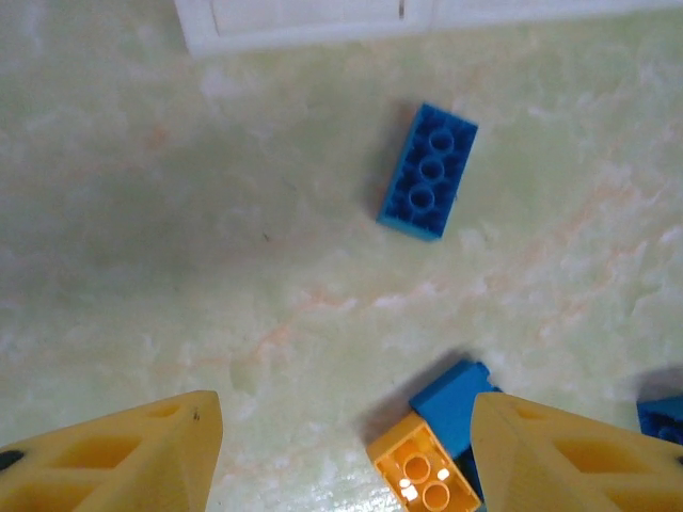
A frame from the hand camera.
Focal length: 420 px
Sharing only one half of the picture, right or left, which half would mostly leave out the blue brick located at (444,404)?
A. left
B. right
A
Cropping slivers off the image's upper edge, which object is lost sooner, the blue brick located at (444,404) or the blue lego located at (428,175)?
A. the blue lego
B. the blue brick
A
